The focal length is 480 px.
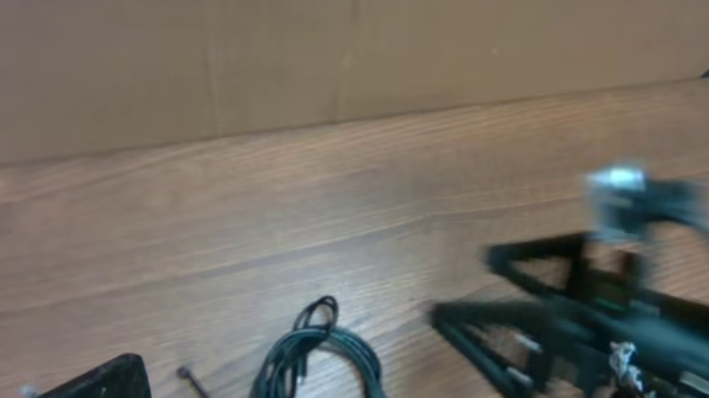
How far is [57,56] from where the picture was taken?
0.438m

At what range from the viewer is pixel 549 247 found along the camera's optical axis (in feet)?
1.068

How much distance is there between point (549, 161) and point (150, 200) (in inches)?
20.63

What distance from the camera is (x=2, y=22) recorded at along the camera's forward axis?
39.8 cm

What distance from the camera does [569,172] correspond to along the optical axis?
0.663 meters

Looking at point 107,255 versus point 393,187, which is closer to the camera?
point 107,255

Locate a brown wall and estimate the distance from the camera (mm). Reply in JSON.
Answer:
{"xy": [355, 26], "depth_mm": 497}

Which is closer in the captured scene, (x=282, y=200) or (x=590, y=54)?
(x=282, y=200)

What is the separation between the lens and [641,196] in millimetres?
230

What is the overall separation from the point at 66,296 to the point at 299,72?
335 mm

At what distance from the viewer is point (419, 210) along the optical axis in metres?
0.597

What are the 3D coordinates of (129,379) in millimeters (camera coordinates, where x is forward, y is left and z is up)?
(91, 42, -34)

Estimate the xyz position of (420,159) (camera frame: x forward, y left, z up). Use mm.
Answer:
(632, -89, 52)

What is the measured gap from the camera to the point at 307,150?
611 millimetres

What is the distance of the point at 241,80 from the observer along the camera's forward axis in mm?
525

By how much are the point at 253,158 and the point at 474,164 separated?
11.53 inches

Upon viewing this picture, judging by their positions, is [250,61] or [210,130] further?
[210,130]

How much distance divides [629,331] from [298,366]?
1.109 ft
